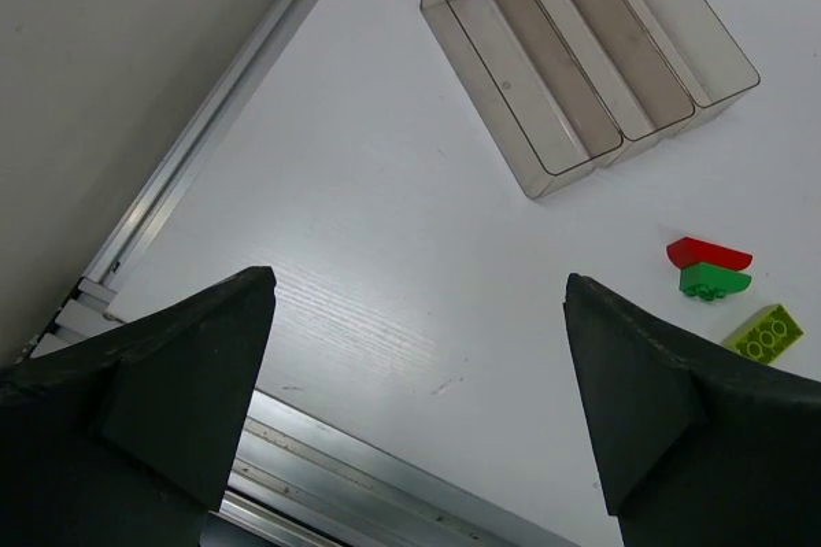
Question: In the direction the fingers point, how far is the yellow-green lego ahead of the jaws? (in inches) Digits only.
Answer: 5.4

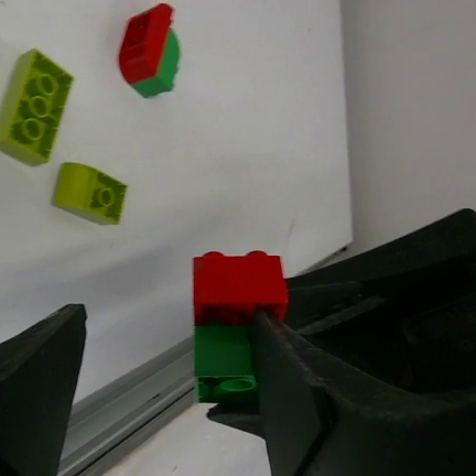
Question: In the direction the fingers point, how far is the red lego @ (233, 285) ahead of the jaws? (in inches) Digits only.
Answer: 0.3

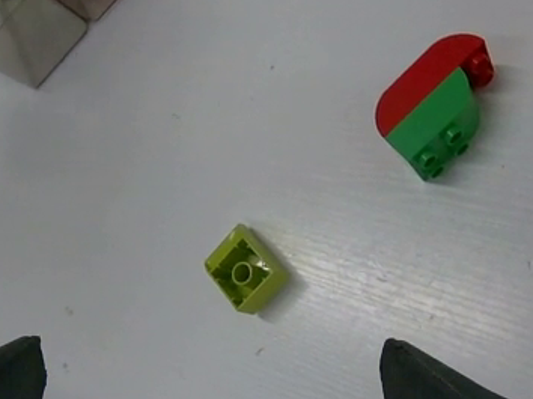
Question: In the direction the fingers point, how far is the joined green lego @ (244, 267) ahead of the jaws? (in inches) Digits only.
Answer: 5.6

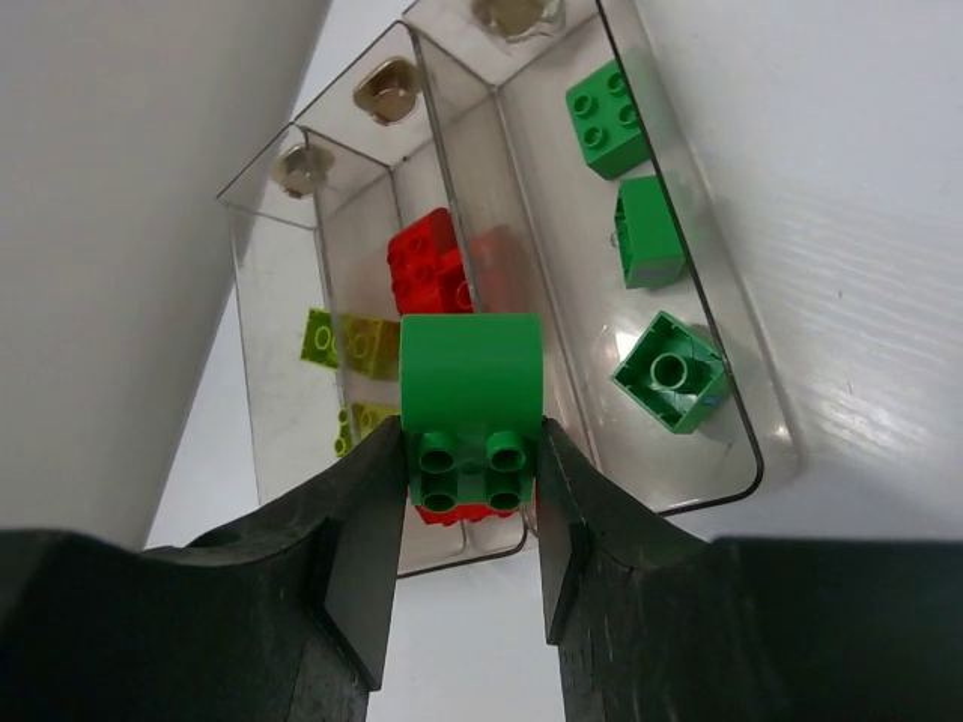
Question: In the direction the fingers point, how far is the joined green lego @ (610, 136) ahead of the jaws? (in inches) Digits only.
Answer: 5.4

